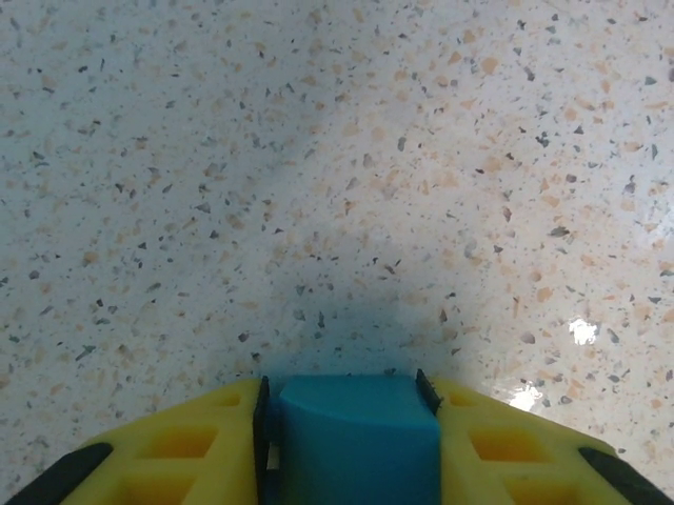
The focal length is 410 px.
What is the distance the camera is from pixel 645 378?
9.6 cm

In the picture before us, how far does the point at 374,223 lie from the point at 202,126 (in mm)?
48

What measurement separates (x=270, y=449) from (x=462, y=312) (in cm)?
5.4

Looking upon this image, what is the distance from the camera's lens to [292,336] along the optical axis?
0.097 m

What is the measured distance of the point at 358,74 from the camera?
101 mm

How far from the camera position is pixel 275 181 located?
0.326 feet

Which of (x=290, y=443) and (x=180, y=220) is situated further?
(x=180, y=220)

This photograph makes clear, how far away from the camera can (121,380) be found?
0.097m

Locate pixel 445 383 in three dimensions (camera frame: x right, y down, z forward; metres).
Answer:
(0.023, 0.028, 0.086)

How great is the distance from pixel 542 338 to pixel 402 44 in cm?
7.9

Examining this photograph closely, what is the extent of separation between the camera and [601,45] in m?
0.101

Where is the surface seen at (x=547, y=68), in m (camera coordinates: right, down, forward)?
(0.052, -0.045, 0.101)

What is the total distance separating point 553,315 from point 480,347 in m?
0.019

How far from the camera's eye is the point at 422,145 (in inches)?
3.92

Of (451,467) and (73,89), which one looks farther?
(73,89)

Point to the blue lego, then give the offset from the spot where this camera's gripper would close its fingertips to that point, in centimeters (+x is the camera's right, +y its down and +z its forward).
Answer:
[353, 442], offset (0.2, -0.1, -2.2)

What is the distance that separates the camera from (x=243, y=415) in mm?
72
